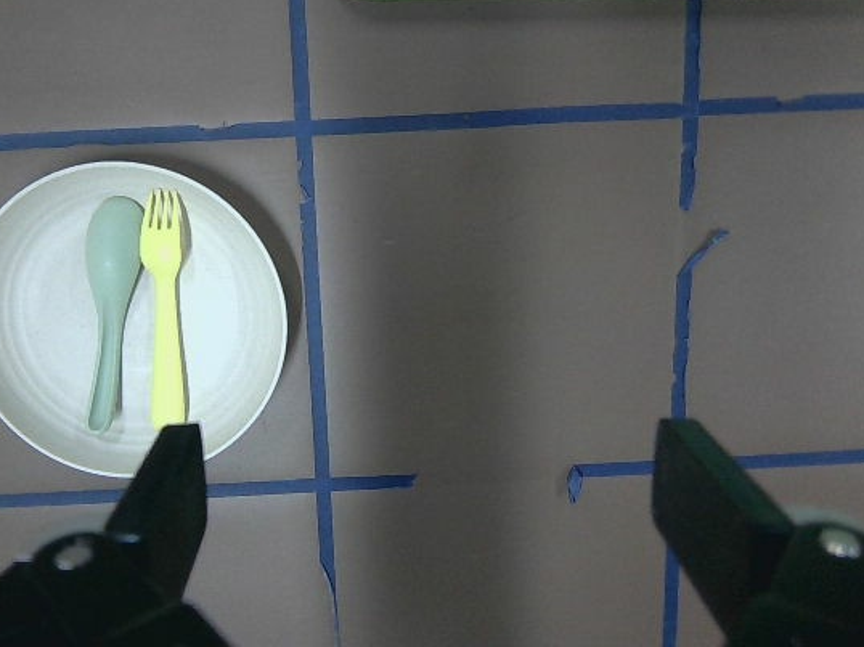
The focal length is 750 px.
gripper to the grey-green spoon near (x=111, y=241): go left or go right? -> Left
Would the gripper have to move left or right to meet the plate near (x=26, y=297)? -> Left
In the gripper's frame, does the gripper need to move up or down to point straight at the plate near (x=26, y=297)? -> Down
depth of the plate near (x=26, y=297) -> 48.0 centimeters
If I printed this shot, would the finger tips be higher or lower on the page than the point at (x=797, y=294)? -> Lower
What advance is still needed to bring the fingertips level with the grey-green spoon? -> 30.5 centimeters
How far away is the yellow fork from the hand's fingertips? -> 33.8 centimeters
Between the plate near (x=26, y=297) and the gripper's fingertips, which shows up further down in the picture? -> The gripper's fingertips
